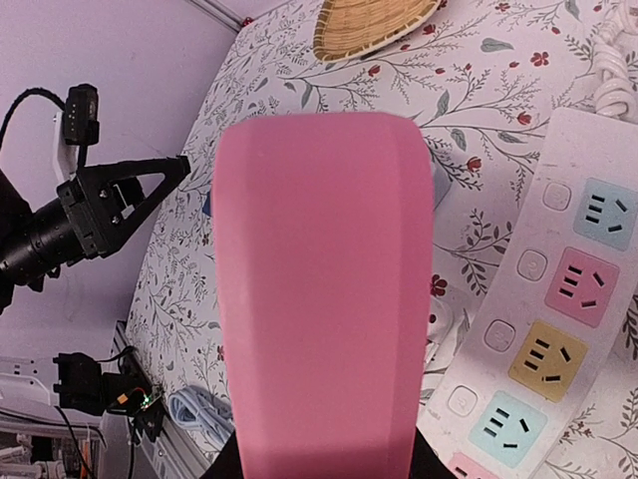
Query: Which object has the greater depth, the spot at (521, 265) or the flat pink power strip seen at (323, 290)?
Result: spot at (521, 265)
Query: Is it the case that the spot at (65, 251) is closer to the camera than the spot at (182, 404)?
Result: Yes.
Query: I need to know if the spot at (53, 270) is closer than 120 millimetres to the camera.
Result: No.
